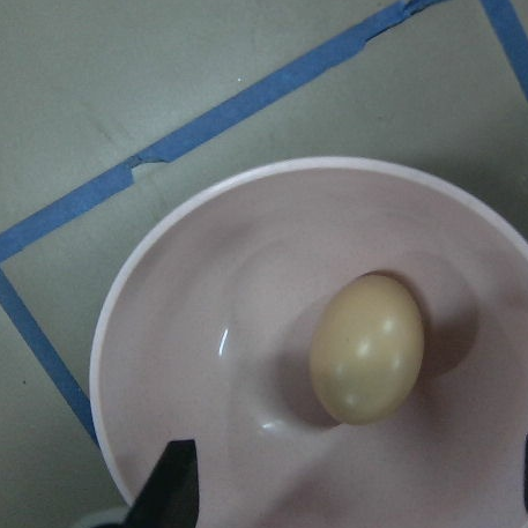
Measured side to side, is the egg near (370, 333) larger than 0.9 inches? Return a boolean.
True

